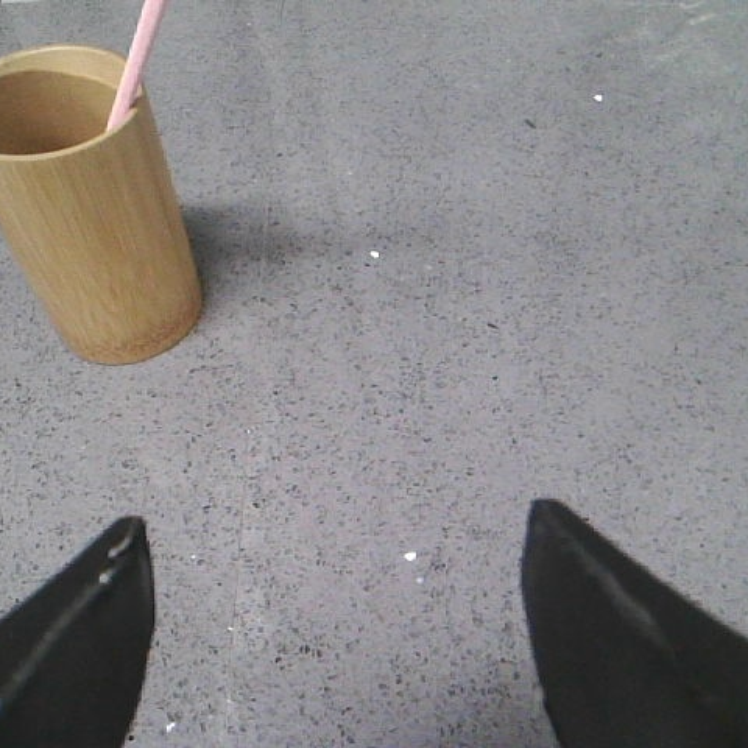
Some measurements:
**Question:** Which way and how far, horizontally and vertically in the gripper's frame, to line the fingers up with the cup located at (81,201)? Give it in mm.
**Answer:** 103 millimetres left, then 21 millimetres up

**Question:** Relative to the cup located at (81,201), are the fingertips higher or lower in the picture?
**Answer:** lower

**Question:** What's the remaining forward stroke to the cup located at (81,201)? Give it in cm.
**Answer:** 20.6 centimetres

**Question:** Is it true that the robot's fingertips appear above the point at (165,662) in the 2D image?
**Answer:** yes

